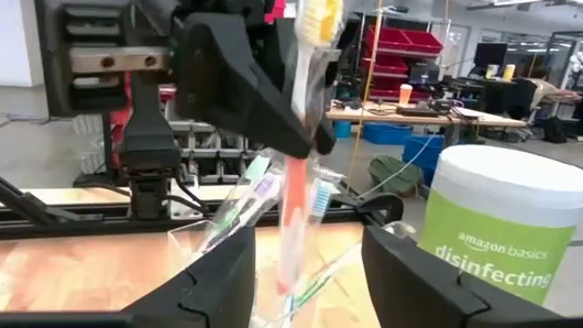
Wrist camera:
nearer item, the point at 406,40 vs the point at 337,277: the point at 337,277
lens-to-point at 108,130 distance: 2.4 meters
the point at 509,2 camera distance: 5.3 meters
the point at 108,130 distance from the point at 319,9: 2.6 meters
